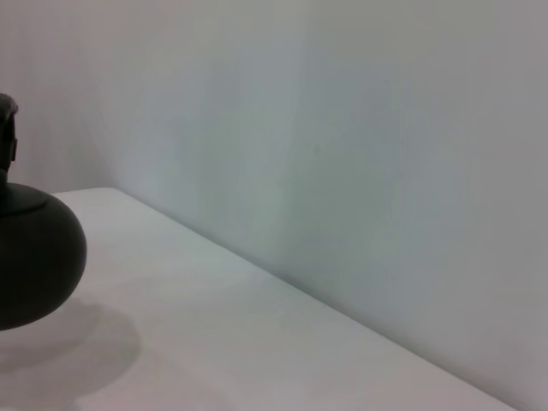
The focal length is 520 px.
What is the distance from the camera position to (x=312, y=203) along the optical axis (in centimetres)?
52.6

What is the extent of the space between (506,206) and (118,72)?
567mm

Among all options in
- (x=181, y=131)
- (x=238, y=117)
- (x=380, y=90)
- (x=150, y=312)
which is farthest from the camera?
(x=181, y=131)

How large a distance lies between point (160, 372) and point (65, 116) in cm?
63.9

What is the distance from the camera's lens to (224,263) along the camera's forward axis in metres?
0.608

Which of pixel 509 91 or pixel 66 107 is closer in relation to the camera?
pixel 509 91

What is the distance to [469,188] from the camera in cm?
40.2

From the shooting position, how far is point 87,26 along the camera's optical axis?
0.774m

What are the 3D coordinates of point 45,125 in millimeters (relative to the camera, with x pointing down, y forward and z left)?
(-154, 988, 442)

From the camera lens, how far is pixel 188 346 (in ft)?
1.476

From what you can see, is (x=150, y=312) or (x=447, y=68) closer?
(x=447, y=68)

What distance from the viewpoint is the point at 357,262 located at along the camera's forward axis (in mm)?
500

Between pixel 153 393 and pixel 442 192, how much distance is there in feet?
0.895

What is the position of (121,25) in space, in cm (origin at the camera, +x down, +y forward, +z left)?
(-24.6, 70.8, 21.4)

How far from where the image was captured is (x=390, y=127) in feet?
1.442

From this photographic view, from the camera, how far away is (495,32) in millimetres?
364

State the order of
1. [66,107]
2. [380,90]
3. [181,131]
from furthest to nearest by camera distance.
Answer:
[66,107] > [181,131] > [380,90]

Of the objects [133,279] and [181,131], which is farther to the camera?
[181,131]

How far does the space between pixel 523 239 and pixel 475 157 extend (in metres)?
0.069

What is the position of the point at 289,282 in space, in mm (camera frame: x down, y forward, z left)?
(85, 577, -11)

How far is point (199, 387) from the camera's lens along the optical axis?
0.400 meters

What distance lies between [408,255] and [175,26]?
1.274 feet

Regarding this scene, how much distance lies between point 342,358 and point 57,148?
0.741 metres
